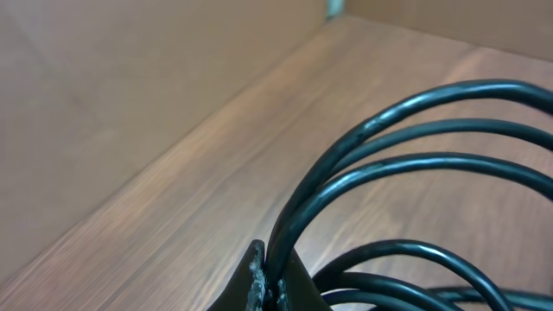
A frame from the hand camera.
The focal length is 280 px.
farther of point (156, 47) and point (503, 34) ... point (503, 34)
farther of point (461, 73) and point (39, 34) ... point (461, 73)
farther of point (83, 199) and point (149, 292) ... point (83, 199)
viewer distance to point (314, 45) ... 76 centimeters
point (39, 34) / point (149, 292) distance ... 37 centimeters
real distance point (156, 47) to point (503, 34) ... 74 centimeters
